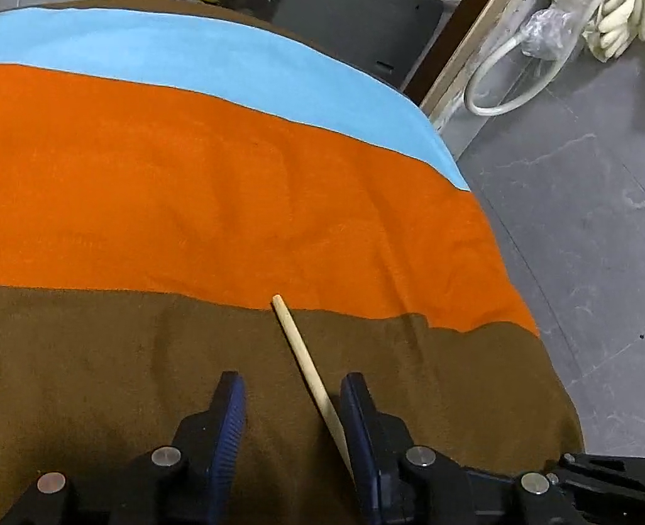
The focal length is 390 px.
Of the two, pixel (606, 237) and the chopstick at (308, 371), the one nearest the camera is the chopstick at (308, 371).
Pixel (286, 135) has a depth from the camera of 9 inches.
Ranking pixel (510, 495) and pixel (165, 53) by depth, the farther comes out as pixel (165, 53).
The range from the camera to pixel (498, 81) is 28 inches.
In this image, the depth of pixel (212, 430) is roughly 3 inches.
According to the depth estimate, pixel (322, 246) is 7 inches from the camera.
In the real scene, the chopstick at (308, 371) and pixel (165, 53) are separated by 10 inches, point to point.
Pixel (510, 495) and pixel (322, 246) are 5 inches apart.
